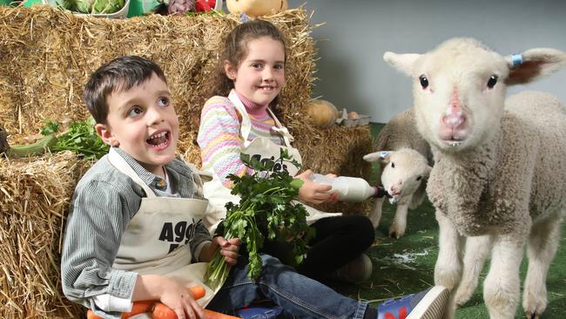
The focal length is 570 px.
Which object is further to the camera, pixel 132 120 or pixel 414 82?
pixel 414 82

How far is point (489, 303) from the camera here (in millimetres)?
2100

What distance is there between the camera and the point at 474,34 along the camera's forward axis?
6441 millimetres

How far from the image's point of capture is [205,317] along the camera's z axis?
1699mm

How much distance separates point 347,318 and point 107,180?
0.89m

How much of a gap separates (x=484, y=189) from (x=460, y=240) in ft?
1.07

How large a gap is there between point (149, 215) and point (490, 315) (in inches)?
52.1

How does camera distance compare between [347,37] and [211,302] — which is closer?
[211,302]

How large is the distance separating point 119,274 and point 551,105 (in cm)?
208

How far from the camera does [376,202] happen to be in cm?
381

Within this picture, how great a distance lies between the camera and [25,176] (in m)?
1.74

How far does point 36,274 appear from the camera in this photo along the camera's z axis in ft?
5.79

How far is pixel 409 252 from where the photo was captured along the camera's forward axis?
3326 millimetres

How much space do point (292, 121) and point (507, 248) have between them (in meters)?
1.63

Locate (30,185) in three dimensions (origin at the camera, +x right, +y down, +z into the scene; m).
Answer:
(-0.77, 0.08, 1.75)

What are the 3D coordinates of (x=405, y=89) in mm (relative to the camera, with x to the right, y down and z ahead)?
(1507, -864, 7039)

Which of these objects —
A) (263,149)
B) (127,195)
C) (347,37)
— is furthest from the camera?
(347,37)

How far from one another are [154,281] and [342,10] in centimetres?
620

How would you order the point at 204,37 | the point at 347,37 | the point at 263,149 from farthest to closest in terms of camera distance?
the point at 347,37
the point at 204,37
the point at 263,149

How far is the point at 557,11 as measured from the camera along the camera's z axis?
5.94m

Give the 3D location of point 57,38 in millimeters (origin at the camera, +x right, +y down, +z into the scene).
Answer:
(-1242, -665, 3152)

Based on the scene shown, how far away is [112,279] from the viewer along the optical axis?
159cm

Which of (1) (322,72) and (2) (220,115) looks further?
(1) (322,72)
